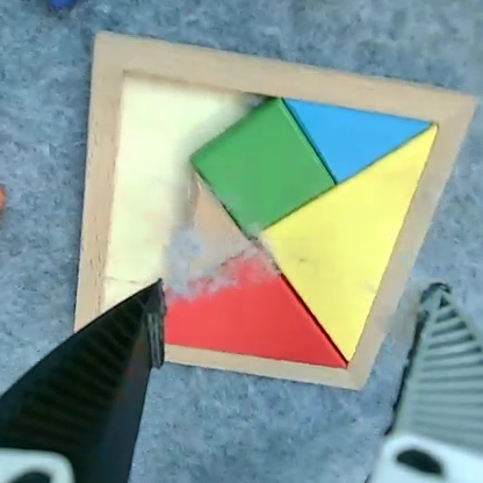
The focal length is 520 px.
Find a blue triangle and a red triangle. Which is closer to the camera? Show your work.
Blue triangle: pixel (352, 139), depth ≈ 16.8 cm
Red triangle: pixel (246, 311), depth ≈ 19.6 cm
Depths: 16.8 < 19.6
Answer: blue triangle
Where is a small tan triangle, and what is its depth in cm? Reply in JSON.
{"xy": [209, 238], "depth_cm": 18.8}
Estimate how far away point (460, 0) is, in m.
0.158
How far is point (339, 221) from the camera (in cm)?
18.0
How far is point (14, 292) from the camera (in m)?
0.206
